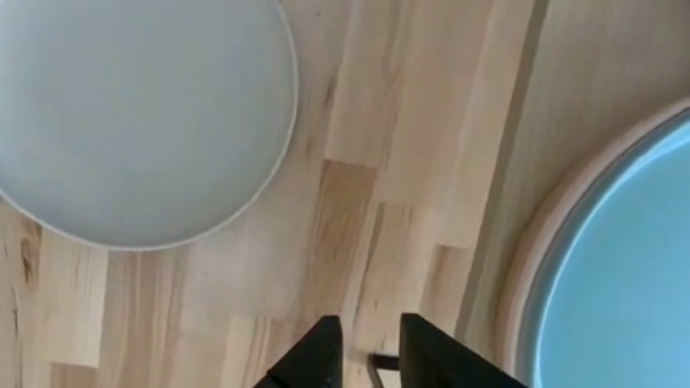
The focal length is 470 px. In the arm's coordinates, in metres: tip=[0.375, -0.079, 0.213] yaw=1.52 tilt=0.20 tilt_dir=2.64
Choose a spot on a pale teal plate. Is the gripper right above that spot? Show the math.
Pale teal plate: at (664, 283)
Spot straight below the gripper: (317, 225)
Error right in the image ~ 0.126 m
Error up in the image ~ -0.005 m
Image right, in the arm's axes = (cos(yaw), sin(yaw)) = (cos(1.52), sin(1.52)) = (0.051, 0.999)
Image up, in the arm's axes = (-sin(yaw), cos(yaw)) = (-0.999, 0.051)
Move = error right * image right + error up * image up = 0.126 * (0.051, 0.999) + (-0.005) * (-0.999, 0.051) = (0.011, 0.126) m
New position = tip + move = (0.375, -0.079) + (0.011, 0.126) = (0.386, 0.047) m
Length of the move = sqrt(0.011**2 + 0.126**2) = 0.126 m
Lined up (within 0.02 m)? 0.126 >= 0.02, so no
